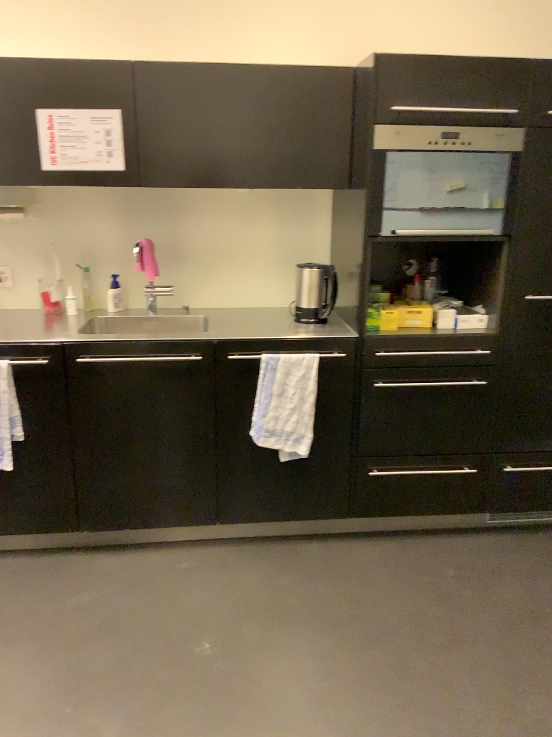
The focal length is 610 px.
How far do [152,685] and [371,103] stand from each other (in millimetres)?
2009

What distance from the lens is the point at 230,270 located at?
284cm

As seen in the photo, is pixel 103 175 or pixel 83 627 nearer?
pixel 83 627

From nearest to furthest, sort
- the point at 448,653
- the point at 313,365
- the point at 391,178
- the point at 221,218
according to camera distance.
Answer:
1. the point at 448,653
2. the point at 391,178
3. the point at 313,365
4. the point at 221,218

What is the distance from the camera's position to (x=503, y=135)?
87.1 inches

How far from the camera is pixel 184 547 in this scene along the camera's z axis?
2.52 metres

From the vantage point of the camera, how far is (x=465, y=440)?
2.54m

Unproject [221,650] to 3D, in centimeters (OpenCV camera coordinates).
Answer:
(-17, 93, 196)

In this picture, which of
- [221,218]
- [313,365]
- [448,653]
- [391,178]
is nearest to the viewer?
[448,653]

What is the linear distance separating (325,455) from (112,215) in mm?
1404

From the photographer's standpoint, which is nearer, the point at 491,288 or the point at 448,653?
the point at 448,653

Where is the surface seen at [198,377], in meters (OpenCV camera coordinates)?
(-0.29, 0.06, 2.32)

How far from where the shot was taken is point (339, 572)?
7.81 ft

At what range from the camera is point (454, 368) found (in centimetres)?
244

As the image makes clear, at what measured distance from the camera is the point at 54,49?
2494mm

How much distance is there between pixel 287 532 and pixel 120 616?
763mm

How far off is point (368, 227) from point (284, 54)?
92 centimetres

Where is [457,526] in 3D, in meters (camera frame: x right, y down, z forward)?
(0.80, 0.73, 2.67)

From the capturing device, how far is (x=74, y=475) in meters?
2.38

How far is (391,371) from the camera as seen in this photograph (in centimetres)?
242

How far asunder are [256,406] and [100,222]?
3.67 ft

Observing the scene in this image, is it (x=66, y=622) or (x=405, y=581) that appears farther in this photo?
(x=405, y=581)

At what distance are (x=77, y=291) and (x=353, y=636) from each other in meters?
1.85
